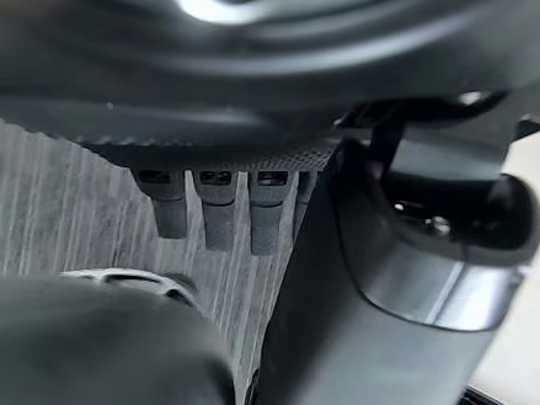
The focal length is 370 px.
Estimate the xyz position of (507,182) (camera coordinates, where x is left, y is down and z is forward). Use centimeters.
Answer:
(-4.0, -0.3, 6.5)

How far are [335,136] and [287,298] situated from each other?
1.31 inches

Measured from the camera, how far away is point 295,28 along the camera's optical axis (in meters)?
0.050

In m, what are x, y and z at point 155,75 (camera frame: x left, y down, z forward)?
(0.016, -0.018, 0.053)

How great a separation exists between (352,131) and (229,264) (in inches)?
22.47

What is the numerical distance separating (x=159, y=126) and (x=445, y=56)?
0.144ft

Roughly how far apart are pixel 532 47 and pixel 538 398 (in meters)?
0.600

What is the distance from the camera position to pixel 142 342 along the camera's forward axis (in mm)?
87

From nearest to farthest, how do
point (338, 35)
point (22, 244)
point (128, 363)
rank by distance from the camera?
point (338, 35) → point (128, 363) → point (22, 244)

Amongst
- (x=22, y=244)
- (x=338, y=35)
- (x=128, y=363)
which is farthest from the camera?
(x=22, y=244)

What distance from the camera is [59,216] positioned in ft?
1.771

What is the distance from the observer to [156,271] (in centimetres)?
58.5

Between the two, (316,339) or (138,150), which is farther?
(138,150)

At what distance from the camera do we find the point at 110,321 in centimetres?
8.4

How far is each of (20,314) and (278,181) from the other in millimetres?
77

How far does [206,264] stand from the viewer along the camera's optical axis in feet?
1.996

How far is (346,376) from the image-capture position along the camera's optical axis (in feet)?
0.213

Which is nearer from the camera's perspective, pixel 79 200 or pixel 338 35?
pixel 338 35

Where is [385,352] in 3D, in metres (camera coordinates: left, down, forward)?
(-0.019, 0.025, 0.061)

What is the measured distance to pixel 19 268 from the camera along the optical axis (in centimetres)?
53.0

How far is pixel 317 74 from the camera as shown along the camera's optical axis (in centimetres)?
5.3

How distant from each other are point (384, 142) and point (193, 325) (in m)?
0.080
